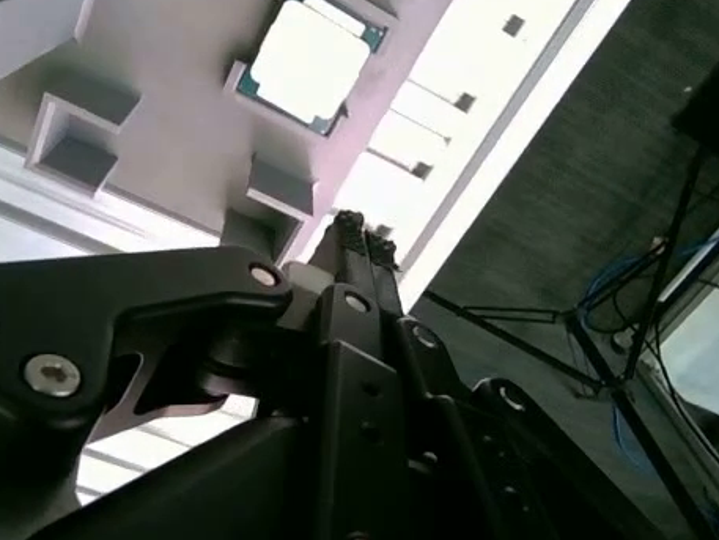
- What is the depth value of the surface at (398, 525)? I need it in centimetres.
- 7.1 cm
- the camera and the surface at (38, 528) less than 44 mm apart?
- no
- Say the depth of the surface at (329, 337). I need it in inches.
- 4.1 in
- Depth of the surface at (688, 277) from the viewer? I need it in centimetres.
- 123.5 cm
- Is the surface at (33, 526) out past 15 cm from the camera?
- no
